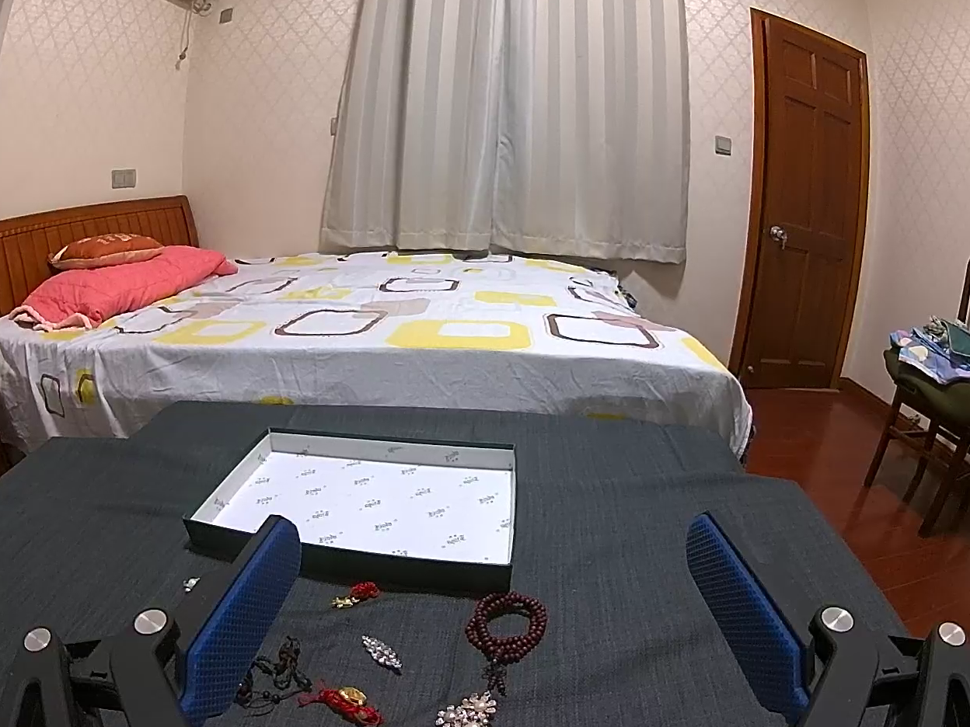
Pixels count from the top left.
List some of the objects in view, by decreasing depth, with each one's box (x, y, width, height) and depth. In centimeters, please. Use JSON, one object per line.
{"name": "shallow box", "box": [185, 430, 330, 163], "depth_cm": 48.6}
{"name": "dark red bead bracelet", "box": [466, 592, 81, 72], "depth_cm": 32.2}
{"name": "silver hair clip", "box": [361, 635, 41, 38], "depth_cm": 31.3}
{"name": "black cord necklace", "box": [235, 636, 77, 79], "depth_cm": 27.9}

